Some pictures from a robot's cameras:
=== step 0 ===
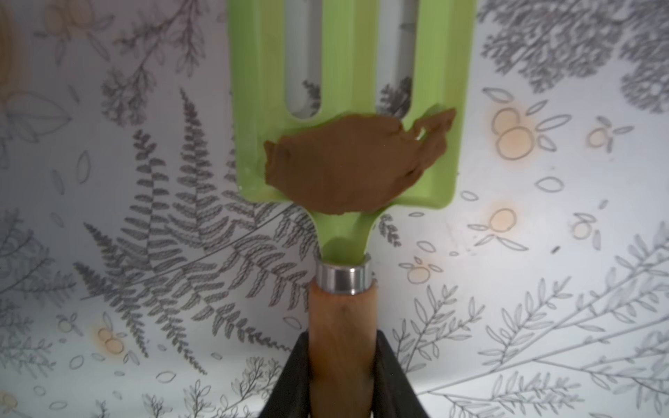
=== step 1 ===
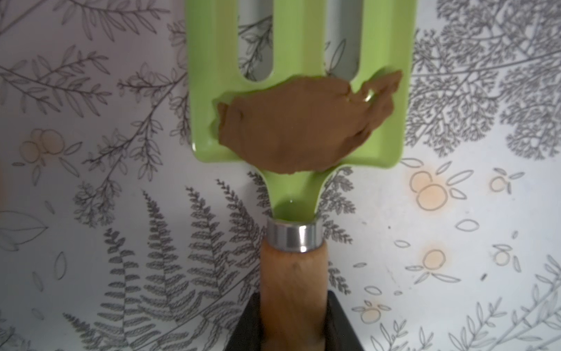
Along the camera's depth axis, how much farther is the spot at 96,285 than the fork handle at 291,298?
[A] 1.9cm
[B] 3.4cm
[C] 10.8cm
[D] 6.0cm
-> B
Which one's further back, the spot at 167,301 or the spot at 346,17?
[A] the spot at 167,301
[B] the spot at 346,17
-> A
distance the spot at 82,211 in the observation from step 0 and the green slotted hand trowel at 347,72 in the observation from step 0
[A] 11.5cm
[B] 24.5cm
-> A
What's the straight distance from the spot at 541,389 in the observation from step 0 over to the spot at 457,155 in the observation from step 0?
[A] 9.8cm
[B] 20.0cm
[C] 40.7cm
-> A
